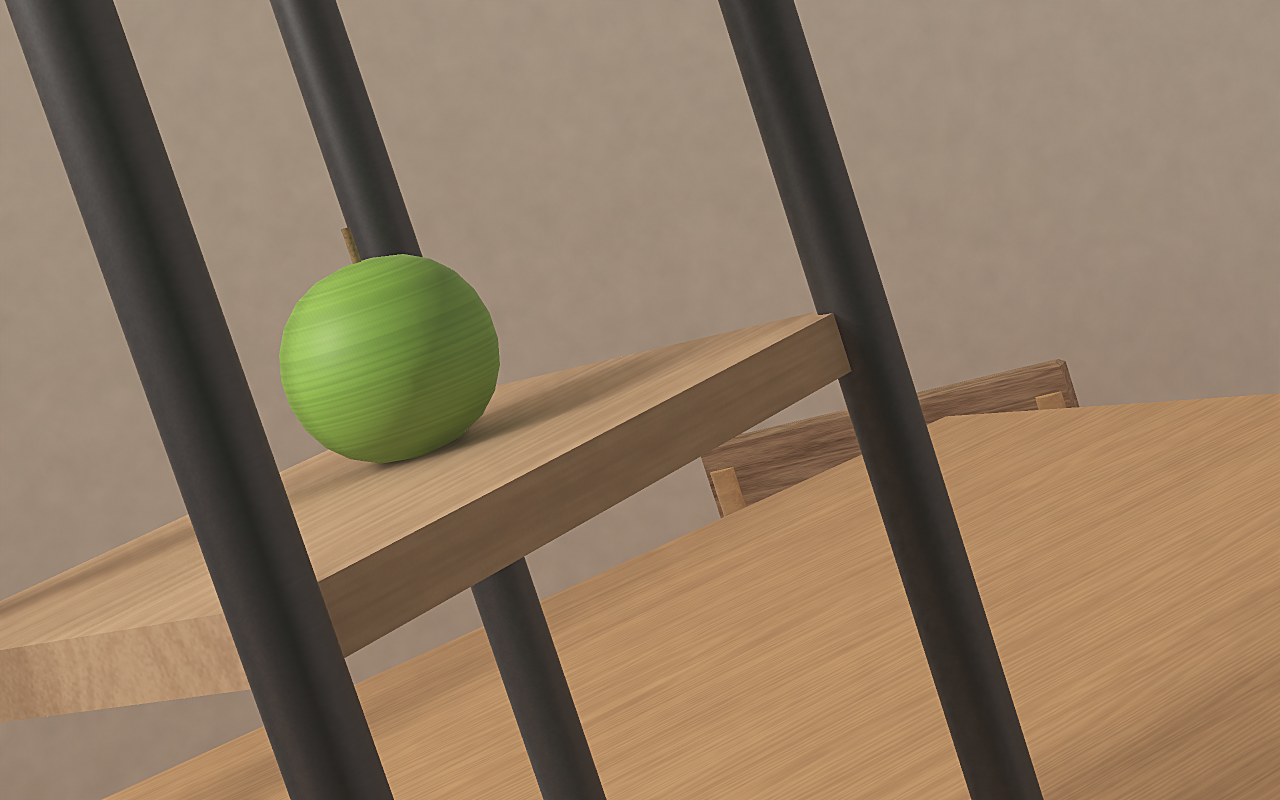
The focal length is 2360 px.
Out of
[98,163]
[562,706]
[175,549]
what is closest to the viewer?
[98,163]

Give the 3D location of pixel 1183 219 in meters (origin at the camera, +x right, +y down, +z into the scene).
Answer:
(1.001, -0.332, 4.354)

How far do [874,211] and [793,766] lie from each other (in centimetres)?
315.4

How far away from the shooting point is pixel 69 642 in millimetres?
543

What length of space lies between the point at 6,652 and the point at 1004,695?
29.2cm

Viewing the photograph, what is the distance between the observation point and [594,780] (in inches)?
31.65

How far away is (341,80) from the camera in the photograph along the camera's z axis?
768mm

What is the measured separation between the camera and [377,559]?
1.718ft

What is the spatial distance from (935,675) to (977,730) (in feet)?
0.066

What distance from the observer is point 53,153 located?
373.5 centimetres

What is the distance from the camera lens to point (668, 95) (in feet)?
13.265

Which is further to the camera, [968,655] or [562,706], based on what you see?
[562,706]

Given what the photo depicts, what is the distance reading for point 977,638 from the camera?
689mm

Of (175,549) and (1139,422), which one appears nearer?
(175,549)

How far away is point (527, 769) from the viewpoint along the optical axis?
47.58 inches

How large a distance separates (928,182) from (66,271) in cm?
150.1

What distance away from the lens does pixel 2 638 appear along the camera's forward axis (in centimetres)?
57.7

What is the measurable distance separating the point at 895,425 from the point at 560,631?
839 millimetres

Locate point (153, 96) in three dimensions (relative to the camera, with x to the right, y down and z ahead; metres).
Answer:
(-0.778, -0.485, 3.780)

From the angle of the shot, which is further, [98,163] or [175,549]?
[175,549]

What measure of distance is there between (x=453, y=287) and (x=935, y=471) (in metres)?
0.151

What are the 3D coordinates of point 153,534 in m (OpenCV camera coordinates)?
(-0.140, 0.039, 0.681)

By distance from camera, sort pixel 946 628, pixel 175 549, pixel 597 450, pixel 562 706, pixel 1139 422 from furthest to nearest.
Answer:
1. pixel 1139 422
2. pixel 562 706
3. pixel 946 628
4. pixel 175 549
5. pixel 597 450
